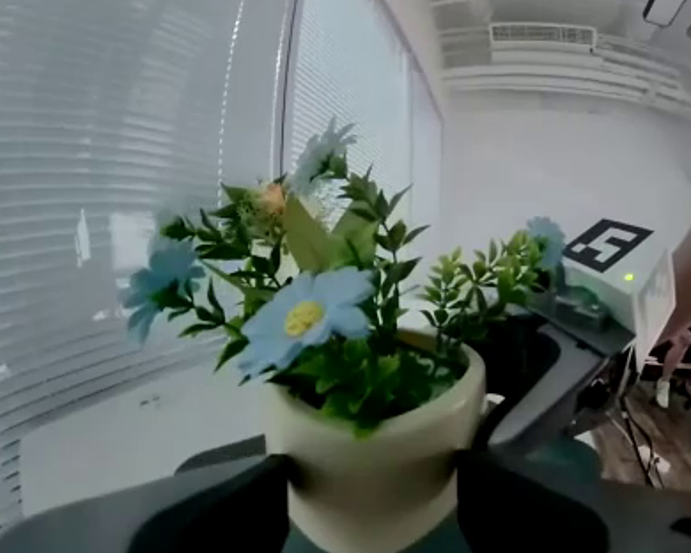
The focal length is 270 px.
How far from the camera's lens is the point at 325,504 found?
0.074m

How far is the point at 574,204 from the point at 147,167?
3.091 metres

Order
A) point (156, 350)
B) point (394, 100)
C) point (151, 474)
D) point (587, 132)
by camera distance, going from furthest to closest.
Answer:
point (587, 132)
point (394, 100)
point (156, 350)
point (151, 474)

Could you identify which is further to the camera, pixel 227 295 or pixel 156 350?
pixel 227 295

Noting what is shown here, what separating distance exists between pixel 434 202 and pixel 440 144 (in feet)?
2.068

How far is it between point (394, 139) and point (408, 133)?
0.276 metres

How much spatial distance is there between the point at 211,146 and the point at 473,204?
253.8 cm

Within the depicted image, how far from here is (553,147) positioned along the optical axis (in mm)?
2151

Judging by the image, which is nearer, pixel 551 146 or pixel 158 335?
pixel 158 335

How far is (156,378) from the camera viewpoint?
0.389 meters

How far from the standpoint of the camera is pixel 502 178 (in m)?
2.377

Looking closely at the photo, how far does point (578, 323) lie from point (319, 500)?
17.6 centimetres

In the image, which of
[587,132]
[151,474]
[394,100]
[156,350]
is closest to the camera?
[151,474]

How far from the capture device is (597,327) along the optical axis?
0.119 metres

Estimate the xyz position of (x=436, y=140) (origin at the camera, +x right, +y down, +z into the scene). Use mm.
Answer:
(772, -1225, 2219)

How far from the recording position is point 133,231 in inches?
15.82

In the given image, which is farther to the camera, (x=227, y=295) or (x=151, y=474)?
(x=227, y=295)

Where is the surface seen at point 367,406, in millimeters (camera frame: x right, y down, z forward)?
(6, 41, 76)

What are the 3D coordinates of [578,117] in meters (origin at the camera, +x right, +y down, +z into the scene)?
(2.265, -1.751, 2.008)

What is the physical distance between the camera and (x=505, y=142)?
234.8cm

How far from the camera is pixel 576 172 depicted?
81.02 inches

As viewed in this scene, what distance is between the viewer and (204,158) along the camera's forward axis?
51.2 centimetres

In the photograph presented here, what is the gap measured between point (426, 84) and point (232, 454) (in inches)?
96.44
